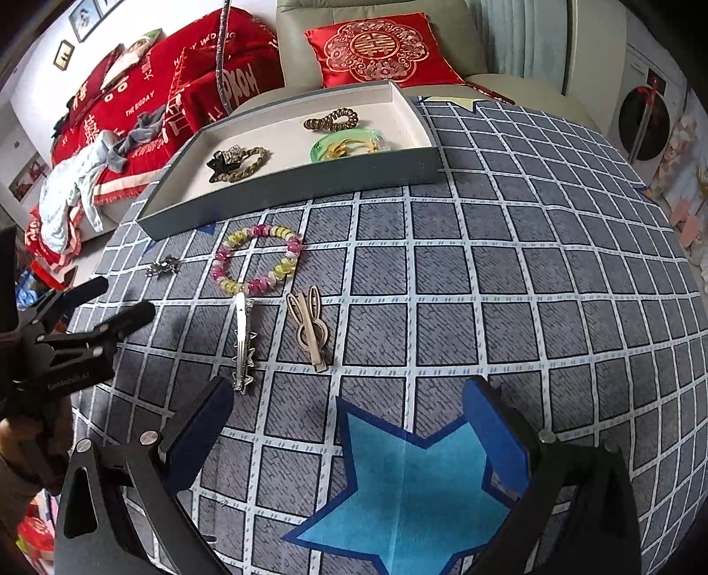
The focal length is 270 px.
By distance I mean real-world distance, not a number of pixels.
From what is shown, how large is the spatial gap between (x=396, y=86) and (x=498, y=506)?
0.403m

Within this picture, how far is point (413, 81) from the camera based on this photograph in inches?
21.43

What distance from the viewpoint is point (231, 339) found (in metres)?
0.163

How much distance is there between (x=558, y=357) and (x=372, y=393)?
111 millimetres

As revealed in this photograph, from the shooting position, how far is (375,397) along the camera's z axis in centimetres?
13.3

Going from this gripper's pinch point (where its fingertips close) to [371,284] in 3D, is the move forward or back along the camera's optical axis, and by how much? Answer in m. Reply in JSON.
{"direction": "forward", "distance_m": 0.036}

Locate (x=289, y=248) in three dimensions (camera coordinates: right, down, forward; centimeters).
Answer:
(-3.9, -3.7, 18.1)

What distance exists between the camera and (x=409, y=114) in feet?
0.771

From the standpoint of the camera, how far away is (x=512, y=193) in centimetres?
18.4

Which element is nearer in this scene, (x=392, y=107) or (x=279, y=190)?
(x=279, y=190)

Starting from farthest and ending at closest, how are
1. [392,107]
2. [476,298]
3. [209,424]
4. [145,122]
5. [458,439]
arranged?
[145,122] → [392,107] → [476,298] → [458,439] → [209,424]

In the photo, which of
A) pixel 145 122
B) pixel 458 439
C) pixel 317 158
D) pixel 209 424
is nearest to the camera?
pixel 209 424

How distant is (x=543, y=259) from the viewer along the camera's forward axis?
0.496ft

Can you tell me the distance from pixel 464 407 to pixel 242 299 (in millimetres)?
140

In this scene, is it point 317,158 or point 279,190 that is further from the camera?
point 317,158

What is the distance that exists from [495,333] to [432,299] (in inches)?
1.66

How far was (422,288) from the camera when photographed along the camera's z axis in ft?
0.516

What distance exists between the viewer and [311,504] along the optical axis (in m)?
0.109

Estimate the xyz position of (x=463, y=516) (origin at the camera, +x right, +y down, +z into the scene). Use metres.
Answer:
(0.057, 0.105, 0.093)

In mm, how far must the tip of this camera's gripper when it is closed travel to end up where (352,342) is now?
24

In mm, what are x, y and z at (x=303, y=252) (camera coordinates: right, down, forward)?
(-30, -35, 187)

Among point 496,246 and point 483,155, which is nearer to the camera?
point 496,246

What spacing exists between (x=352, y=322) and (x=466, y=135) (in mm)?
247

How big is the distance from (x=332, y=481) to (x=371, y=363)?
0.218 ft

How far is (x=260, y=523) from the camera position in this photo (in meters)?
0.106

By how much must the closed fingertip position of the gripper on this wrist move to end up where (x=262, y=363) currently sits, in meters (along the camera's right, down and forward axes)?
(-0.051, 0.000, 0.023)

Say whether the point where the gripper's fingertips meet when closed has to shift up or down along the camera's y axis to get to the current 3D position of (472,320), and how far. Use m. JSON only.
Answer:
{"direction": "up", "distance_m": 0.026}
